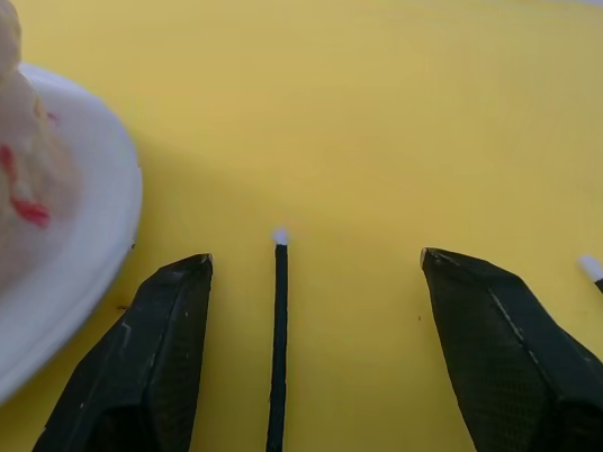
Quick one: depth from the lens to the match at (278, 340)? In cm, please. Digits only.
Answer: 10
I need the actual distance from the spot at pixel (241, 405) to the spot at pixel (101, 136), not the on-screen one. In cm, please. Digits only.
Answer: 8
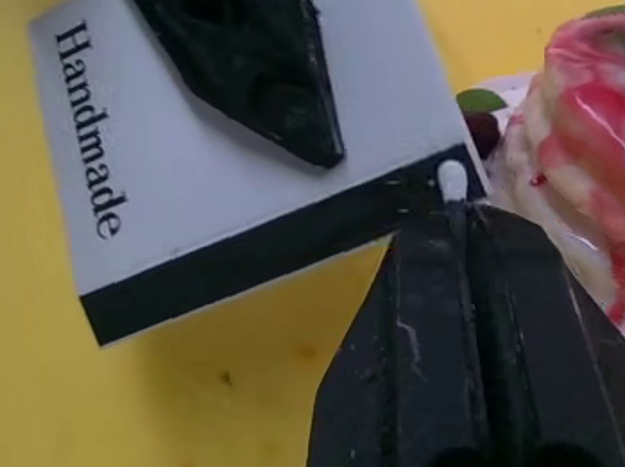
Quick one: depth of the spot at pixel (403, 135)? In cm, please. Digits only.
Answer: 12
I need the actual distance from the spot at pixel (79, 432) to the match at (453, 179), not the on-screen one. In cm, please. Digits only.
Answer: 13
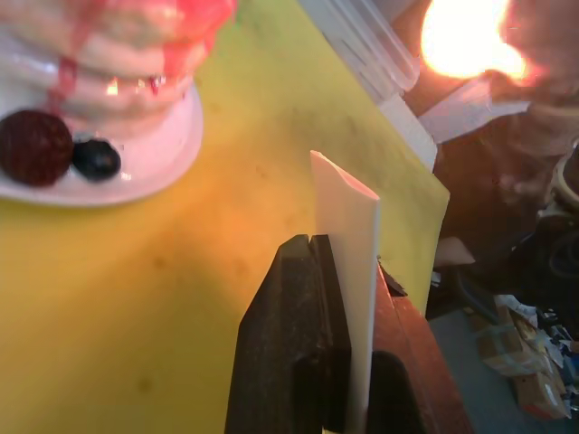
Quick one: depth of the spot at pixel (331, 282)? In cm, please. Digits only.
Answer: 7
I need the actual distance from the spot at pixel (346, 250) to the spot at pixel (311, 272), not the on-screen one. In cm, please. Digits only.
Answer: 1
